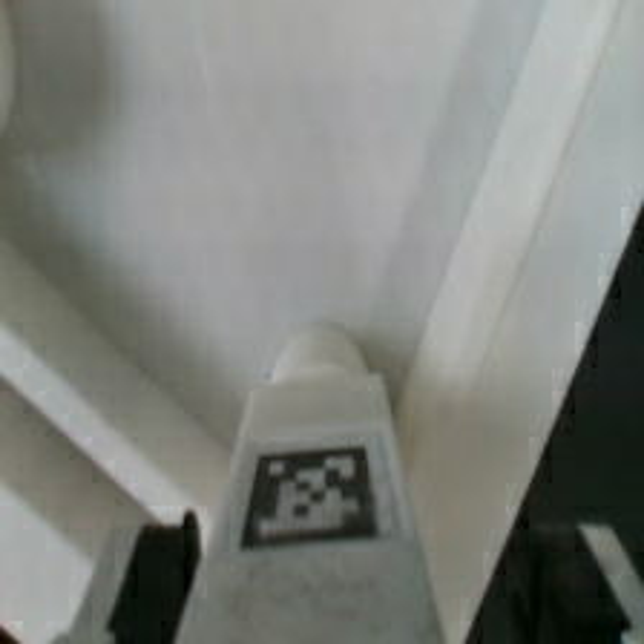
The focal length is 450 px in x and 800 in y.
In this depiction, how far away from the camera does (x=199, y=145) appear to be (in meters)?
0.13

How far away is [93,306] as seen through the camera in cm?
13.1

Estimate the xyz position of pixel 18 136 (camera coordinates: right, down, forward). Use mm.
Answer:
(-85, -28, 125)

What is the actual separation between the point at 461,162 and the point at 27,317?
0.12 m

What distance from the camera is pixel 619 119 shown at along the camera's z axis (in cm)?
10.4

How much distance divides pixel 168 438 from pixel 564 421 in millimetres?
119

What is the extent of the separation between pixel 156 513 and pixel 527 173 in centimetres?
10.1

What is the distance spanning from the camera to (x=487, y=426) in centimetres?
11.3

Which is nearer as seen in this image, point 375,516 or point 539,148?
point 375,516

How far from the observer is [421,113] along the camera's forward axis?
0.13 m

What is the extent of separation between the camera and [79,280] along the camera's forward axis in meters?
0.13

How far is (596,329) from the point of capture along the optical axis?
14.0cm

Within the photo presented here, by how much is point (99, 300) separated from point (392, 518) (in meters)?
0.10

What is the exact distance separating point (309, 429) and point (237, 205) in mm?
56

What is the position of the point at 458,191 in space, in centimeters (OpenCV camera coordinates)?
(3.8, -2.1, 13.3)

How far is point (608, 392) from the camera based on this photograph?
14.2 cm

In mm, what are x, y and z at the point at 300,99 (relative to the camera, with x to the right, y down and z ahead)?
(-7, -35, 128)

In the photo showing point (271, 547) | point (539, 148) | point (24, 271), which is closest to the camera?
point (271, 547)

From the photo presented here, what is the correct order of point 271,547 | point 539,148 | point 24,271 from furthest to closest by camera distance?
point 24,271 → point 539,148 → point 271,547

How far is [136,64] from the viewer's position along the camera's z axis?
0.12 metres

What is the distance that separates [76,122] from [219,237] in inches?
1.66

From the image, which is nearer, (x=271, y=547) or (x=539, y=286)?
(x=271, y=547)

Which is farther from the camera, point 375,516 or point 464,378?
point 464,378
